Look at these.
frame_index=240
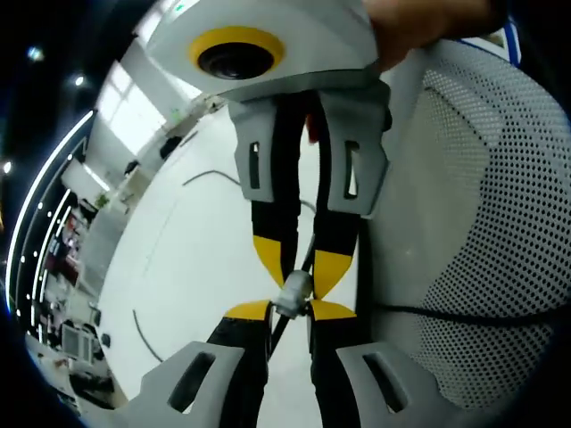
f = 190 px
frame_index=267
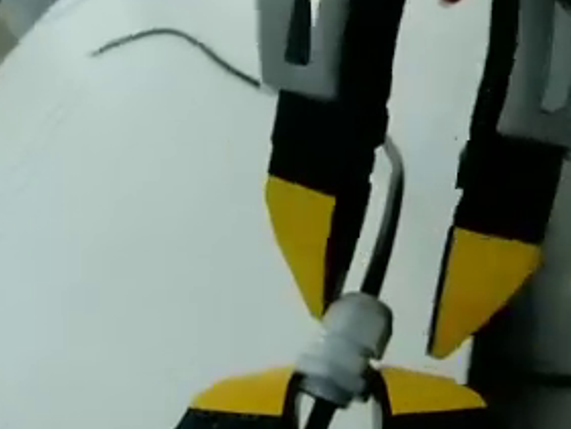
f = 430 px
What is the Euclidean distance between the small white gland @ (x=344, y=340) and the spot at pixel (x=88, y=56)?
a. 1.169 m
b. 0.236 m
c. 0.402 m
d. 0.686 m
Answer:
d
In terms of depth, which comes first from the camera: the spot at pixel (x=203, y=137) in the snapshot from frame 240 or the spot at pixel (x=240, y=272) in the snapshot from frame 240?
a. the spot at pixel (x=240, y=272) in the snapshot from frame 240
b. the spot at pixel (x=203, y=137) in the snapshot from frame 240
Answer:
a
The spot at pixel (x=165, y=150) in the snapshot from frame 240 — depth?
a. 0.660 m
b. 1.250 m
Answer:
b
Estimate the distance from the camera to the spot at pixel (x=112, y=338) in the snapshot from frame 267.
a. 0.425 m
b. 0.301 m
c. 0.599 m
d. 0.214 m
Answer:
b
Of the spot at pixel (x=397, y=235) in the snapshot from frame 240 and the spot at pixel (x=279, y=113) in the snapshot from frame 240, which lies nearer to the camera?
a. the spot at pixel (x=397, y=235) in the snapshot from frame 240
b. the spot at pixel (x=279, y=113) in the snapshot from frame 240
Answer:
b
